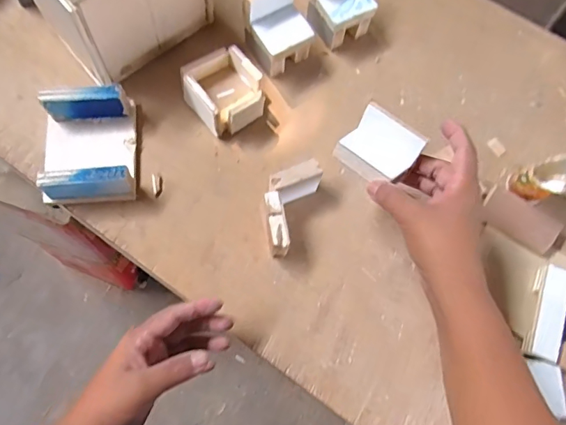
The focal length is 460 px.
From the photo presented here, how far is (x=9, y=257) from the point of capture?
119.9 centimetres

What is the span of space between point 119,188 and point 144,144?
0.076m

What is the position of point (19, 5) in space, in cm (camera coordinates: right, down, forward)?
(-32.9, -25.7, 57.0)

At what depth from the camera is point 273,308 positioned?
0.467m

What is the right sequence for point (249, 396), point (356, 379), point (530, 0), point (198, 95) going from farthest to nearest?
point (249, 396), point (530, 0), point (198, 95), point (356, 379)

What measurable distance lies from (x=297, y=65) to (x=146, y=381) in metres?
0.394

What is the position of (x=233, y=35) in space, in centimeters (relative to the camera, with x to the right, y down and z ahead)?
(-6.3, -21.7, 58.0)

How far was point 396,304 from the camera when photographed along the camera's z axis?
1.563 ft

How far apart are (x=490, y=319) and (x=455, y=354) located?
3.7 centimetres

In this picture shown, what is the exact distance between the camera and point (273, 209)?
0.457m

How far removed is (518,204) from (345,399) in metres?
0.270

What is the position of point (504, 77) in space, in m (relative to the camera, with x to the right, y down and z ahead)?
(0.260, -0.158, 0.572)

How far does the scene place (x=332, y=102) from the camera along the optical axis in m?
0.554

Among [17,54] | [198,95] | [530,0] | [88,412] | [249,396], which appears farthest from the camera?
[249,396]

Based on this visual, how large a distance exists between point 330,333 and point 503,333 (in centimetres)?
16.8

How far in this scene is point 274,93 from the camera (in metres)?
0.551

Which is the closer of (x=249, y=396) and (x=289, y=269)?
(x=289, y=269)

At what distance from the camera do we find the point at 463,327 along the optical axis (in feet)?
1.149

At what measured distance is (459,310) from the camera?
354 millimetres

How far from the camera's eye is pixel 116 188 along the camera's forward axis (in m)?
0.463

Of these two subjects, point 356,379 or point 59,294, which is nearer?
point 356,379

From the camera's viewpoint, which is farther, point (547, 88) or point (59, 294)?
point (59, 294)

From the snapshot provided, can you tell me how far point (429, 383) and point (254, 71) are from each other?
366 mm
